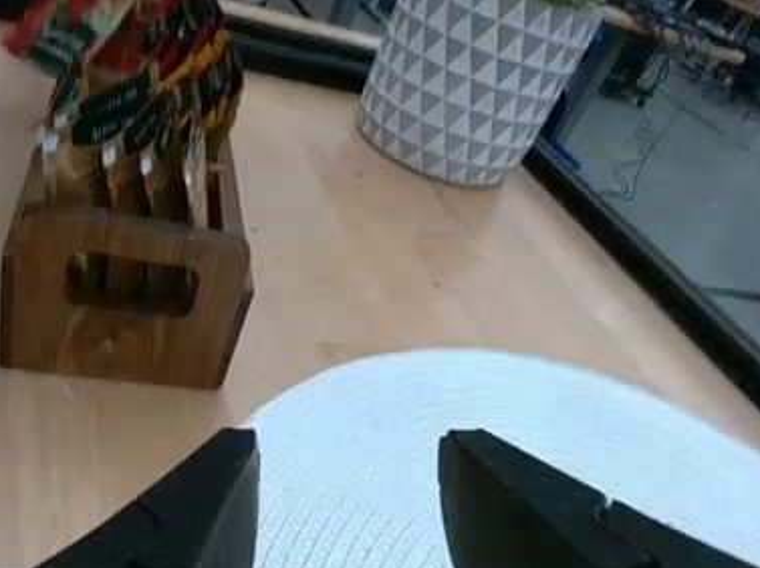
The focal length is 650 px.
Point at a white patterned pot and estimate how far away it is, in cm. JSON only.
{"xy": [480, 45], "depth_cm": 39.3}
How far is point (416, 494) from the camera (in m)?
0.23
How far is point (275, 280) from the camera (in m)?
0.30
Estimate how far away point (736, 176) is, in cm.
384.1
